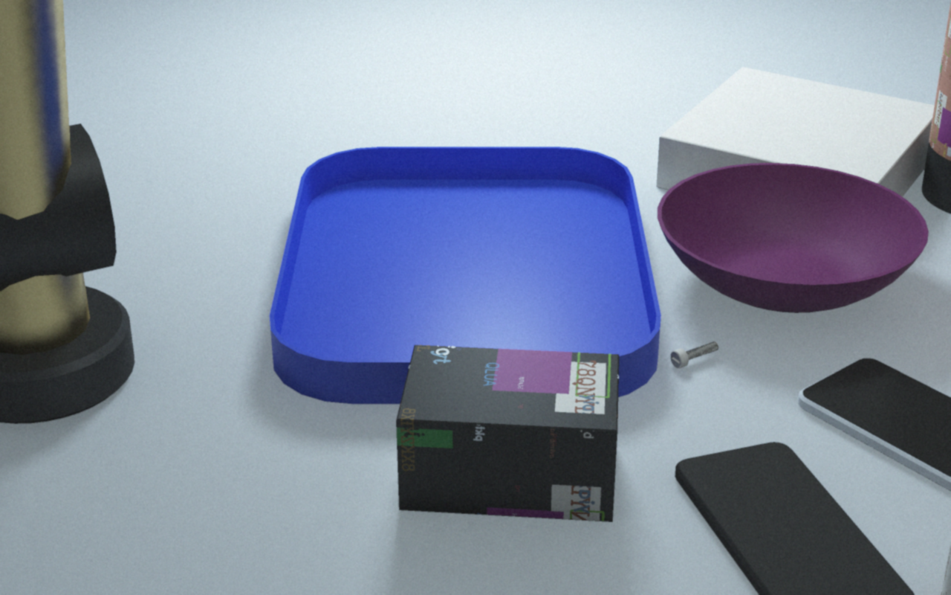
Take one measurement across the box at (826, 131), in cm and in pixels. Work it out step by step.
Actual span ≈ 19.3 cm
Edge pixels: (670, 127), (929, 135)
Span in the image = √((929 - 670)² + (135 - 127)²) = 259 px
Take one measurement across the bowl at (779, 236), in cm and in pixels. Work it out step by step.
Actual span ≈ 16.8 cm
Edge pixels: (661, 228), (923, 247)
Span in the image = √((923 - 661)² + (247 - 228)²) = 263 px
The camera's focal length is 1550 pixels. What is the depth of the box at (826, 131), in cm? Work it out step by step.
Depth = focal length × actual span / span in the image = 1550 × 19.3 / 259 = 115.5 cm
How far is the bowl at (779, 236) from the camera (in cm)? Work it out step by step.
Depth = focal length × actual span / span in the image = 1550 × 16.8 / 263 = 99.0 cm
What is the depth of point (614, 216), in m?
1.12
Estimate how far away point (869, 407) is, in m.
0.90
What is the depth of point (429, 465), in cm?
81.0
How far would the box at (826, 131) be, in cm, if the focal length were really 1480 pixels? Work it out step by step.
Depth = focal length × actual span / span in the image = 1480 × 19.3 / 259 = 110.3 cm
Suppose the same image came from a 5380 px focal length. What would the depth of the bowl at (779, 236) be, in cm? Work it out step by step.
Depth = focal length × actual span / span in the image = 5380 × 16.8 / 263 = 343.7 cm
